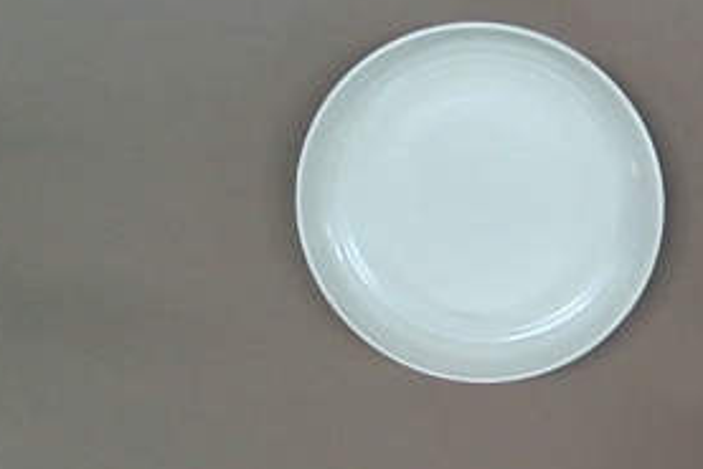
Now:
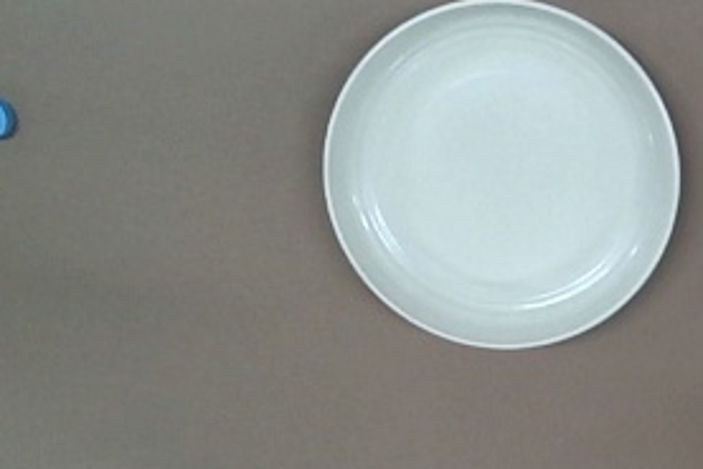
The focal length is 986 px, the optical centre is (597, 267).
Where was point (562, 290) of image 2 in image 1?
[541, 322]
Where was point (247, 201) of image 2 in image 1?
[214, 228]
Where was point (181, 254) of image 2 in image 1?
[144, 283]
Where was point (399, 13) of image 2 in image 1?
[376, 37]
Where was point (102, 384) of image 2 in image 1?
[58, 417]
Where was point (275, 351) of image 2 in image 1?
[242, 383]
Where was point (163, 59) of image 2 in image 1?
[128, 80]
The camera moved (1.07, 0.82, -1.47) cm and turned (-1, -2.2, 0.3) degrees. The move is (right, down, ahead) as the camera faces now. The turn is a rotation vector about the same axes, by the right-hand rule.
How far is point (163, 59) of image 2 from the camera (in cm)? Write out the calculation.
Match in image 1: (128, 80)
Lens distortion: small
Without the rotation = (128, 80) rotated by (1, 2.2, -0.3) degrees = (171, 68)
Disparity in y = 68 − 59 = 9 px, too small to triangulate
Depth ≈ 56.0 cm
